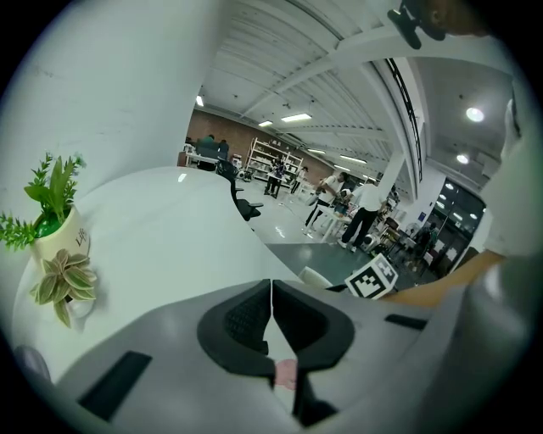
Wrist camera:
Prompt: which one is more distant the spot at pixel (152, 245) or the spot at pixel (274, 229)
Response: spot at pixel (274, 229)

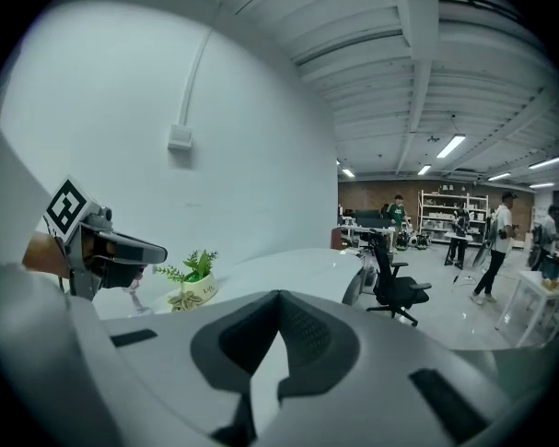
Prompt: which one is more distant the spot at pixel (376, 127) or the spot at pixel (267, 235)
Response: spot at pixel (376, 127)

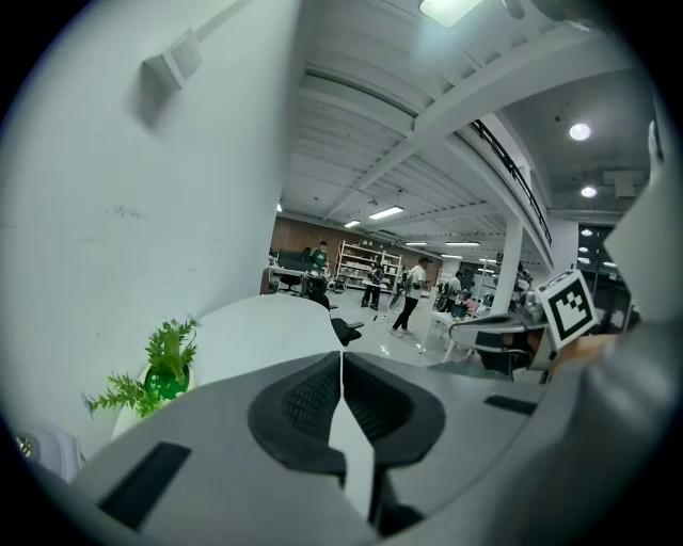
Prompt: which one is more distant the spot at pixel (354, 173) or the spot at pixel (206, 246)
Response: spot at pixel (354, 173)

